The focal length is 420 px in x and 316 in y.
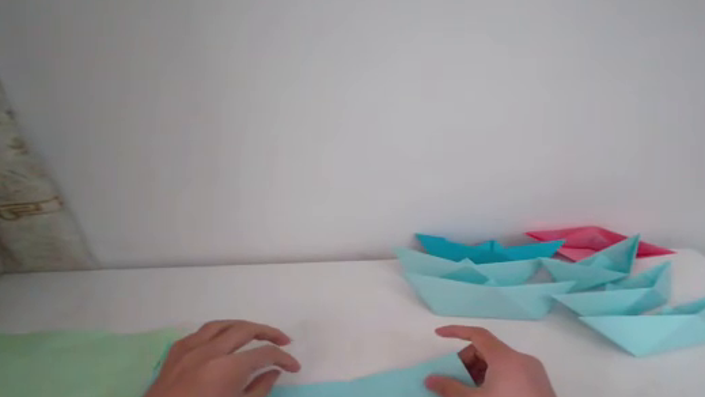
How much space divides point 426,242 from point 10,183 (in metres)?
0.436

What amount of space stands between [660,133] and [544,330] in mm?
468

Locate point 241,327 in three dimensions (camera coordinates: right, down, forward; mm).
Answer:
(-86, 136, 337)

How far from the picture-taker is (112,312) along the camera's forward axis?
492 mm

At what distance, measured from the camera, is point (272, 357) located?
32.2cm

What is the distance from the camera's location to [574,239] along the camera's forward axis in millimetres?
528

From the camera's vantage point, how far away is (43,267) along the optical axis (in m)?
0.529

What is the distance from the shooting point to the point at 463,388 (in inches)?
11.54

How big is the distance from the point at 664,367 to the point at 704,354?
51 millimetres

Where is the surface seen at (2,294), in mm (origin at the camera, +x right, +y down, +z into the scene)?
(-396, 149, 531)

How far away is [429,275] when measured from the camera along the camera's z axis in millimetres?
455

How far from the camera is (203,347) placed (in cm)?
30.8

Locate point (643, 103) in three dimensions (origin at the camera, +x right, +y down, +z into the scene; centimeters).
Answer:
(44.0, -19.0, 60.4)

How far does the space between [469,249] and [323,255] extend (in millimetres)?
189

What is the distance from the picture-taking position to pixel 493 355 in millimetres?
294

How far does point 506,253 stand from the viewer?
0.514 meters
